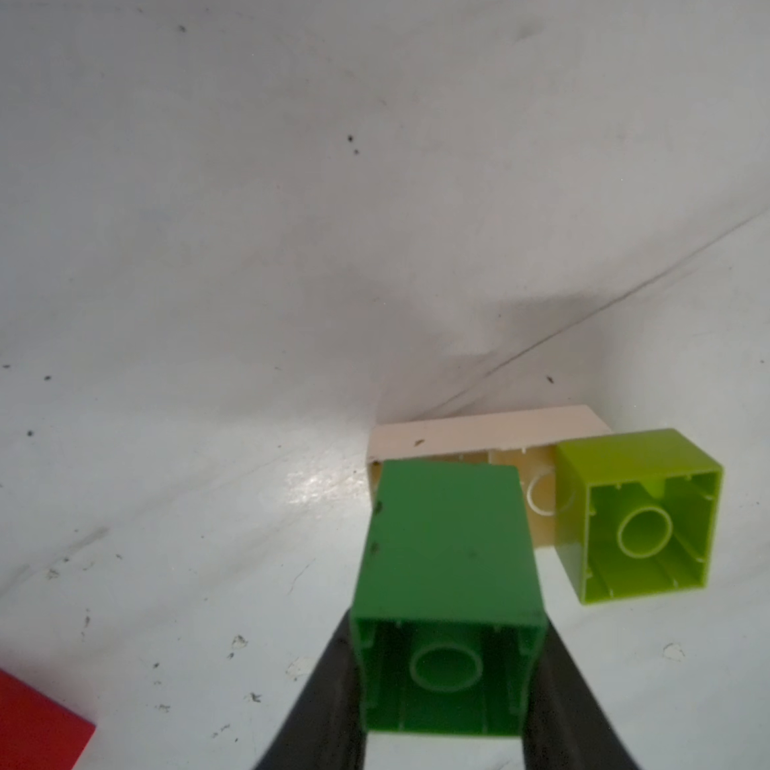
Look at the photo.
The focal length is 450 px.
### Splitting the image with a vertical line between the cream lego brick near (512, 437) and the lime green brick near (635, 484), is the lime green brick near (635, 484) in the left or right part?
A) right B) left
A

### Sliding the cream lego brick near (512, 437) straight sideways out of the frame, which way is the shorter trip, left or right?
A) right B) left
A

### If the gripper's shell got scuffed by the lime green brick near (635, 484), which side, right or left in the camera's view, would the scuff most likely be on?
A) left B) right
B

